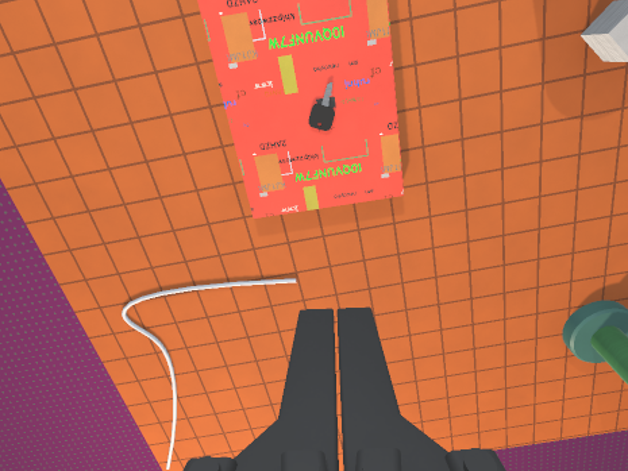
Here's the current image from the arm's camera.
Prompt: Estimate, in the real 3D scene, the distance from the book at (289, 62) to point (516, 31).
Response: about 22.3 cm

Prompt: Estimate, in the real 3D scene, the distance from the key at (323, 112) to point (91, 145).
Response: about 24.9 cm

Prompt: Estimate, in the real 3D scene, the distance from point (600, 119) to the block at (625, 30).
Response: about 9.7 cm

